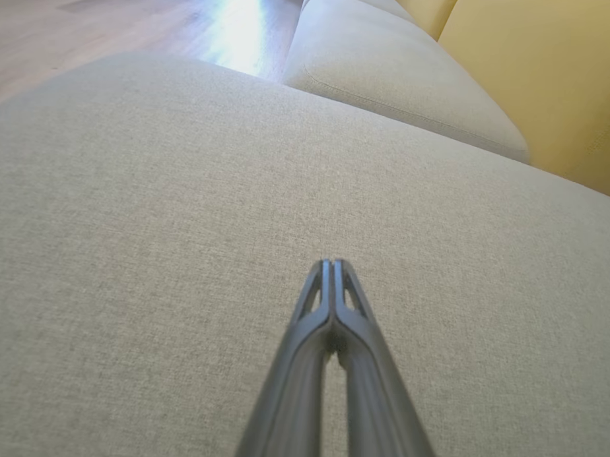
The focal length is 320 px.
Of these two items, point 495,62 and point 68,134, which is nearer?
point 68,134

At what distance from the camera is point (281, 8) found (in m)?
2.639

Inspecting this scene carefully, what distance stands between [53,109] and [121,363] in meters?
0.244

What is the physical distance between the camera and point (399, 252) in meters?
0.244

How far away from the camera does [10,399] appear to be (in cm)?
13.9

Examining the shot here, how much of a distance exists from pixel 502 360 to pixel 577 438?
0.215ft

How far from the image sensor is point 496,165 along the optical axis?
42.6 centimetres

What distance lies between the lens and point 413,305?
0.214 metres

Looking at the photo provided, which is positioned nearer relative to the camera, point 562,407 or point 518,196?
point 562,407

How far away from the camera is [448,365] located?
0.629ft

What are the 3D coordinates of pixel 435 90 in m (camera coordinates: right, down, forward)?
(0.284, -0.301, 0.689)

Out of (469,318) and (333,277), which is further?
(469,318)

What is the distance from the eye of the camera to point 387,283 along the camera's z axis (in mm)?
221

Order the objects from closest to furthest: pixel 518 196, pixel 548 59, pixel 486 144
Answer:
1. pixel 518 196
2. pixel 486 144
3. pixel 548 59

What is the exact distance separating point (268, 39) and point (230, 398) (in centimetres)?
210.7

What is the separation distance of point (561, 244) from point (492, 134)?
0.449m

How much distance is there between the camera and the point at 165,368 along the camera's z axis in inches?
6.26

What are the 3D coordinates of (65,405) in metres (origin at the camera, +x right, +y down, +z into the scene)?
(-0.105, 0.078, 0.142)

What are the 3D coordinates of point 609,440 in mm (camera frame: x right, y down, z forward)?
(203, 142, 185)

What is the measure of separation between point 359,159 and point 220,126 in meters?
0.136

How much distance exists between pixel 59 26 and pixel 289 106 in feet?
4.710

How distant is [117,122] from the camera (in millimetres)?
283

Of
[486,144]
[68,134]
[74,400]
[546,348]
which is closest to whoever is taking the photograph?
[74,400]
